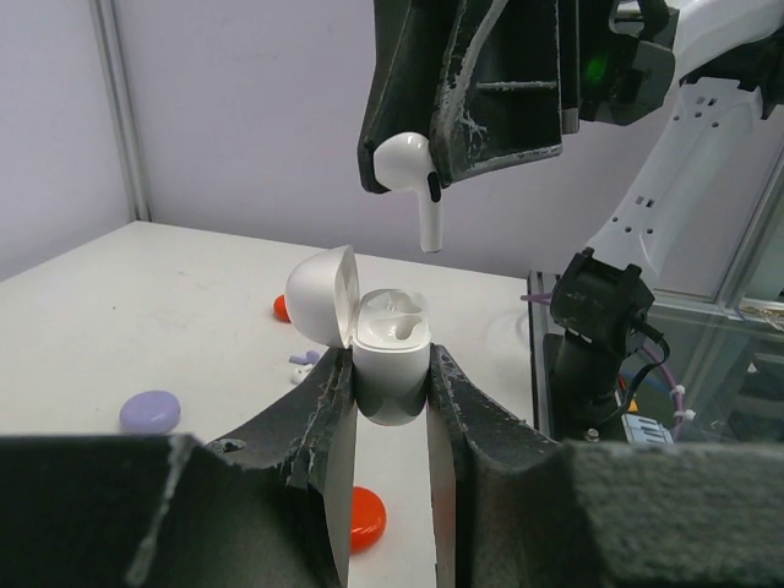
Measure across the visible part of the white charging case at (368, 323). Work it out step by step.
True span ≈ 4.7 cm
Endpoints: (315, 255), (424, 395)
Span in pixels = √((424 − 315)² + (395 − 255)²) = 177 px
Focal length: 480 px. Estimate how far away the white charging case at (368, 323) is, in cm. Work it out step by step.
Depth = focal length × true span ÷ span in pixels = 480 × 4.7 ÷ 177 = 12.7 cm
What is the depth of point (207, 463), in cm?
4.0
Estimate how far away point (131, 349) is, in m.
0.53
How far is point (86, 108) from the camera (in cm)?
75.6
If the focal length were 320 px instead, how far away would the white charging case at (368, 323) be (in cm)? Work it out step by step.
Depth = focal length × true span ÷ span in pixels = 320 × 4.7 ÷ 177 = 8.5 cm
